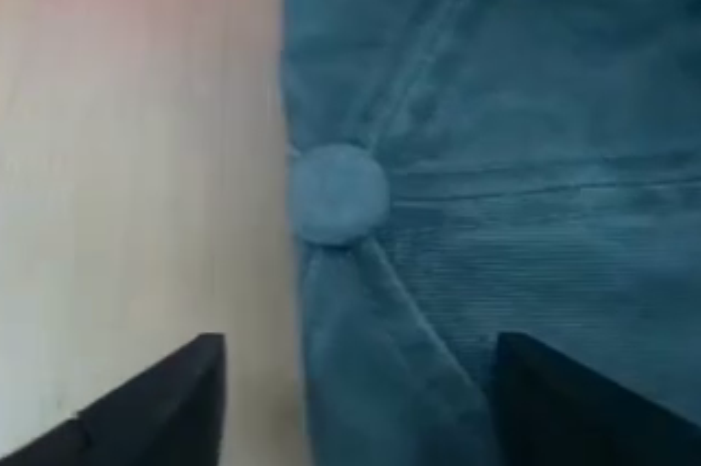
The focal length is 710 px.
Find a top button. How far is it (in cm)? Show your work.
Position in the image: (340, 193)
Endpoints: (290, 195), (388, 195)
Size in the image = 388 - 290 = 98 px
Real size ~ 1.6 cm
Depth = focal length * real size / size in the image = 710 * 1.6 / 98 = 11.6 cm
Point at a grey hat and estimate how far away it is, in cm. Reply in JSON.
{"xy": [631, 71], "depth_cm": 12.5}
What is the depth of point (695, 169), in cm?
11.6
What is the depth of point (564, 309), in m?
0.11
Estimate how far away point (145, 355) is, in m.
0.11
